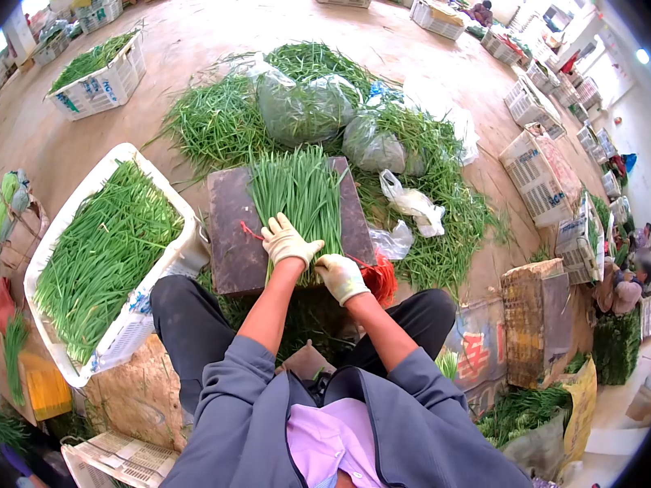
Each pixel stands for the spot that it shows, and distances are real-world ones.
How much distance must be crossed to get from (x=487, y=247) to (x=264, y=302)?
3.927 ft

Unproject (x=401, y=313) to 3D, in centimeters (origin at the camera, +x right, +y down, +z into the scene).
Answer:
(17.3, 15.6, 53.0)

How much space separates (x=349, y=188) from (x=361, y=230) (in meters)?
0.140

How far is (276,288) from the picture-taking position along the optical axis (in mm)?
465

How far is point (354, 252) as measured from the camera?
688mm

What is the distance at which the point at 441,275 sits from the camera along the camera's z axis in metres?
0.999

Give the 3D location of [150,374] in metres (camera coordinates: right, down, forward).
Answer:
(-0.678, 0.512, 0.695)

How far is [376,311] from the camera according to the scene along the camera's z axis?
1.555ft

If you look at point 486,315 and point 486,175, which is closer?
point 486,315

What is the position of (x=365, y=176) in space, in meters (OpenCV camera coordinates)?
(0.174, -0.292, 1.054)

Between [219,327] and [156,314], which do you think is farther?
[219,327]

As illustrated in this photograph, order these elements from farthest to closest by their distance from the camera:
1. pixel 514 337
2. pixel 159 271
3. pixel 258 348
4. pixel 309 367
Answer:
1. pixel 514 337
2. pixel 309 367
3. pixel 159 271
4. pixel 258 348

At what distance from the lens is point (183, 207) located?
1.796ft

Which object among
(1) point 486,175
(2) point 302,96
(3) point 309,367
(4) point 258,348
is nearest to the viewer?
(4) point 258,348

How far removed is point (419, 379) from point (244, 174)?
689 millimetres

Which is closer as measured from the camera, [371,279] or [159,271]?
[159,271]

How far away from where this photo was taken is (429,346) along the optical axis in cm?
49.9

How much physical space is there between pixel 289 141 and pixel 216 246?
23.25 inches

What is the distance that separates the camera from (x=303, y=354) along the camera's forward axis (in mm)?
619

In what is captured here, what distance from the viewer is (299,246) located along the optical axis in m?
0.552

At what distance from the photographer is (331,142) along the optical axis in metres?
1.035

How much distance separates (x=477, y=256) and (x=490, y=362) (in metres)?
0.565

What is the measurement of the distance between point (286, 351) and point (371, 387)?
53.8 centimetres
